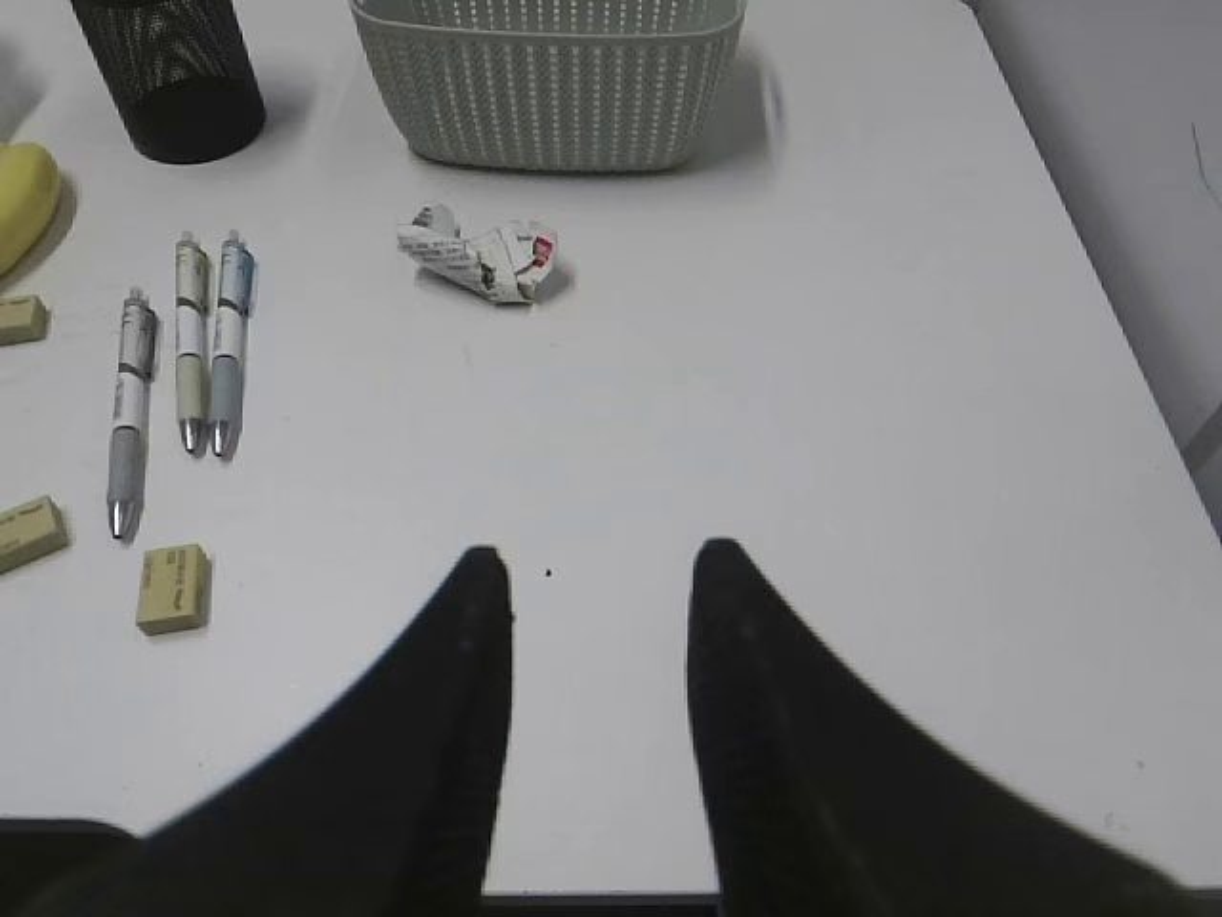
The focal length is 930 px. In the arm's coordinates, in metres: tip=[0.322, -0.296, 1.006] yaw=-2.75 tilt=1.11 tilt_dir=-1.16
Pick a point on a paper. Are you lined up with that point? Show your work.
Paper: pixel (485, 256)
Going straight down, the gripper lands: below the image
Gap right in the image ≈ -0.059 m
Gap up in the image ≈ 0.283 m
Image right, in the arm's axes = (cos(yaw), sin(yaw)) = (cos(-2.75), sin(-2.75)) = (-0.924, -0.382)
Image up, in the arm's axes = (-sin(yaw), cos(yaw)) = (0.382, -0.924)
Move = gap right × image right + gap up × image up = -0.059 × (-0.924, -0.382) + 0.283 × (0.382, -0.924) = (0.163, -0.239) m
Goal = tip + move = (0.322, -0.296) + (0.163, -0.239) = (0.485, -0.535) m
Length of the move = √(0.163² + (-0.239)²) = 0.289 m
Lined up (within 0.02 m)? 0.289 ≥ 0.02, so no
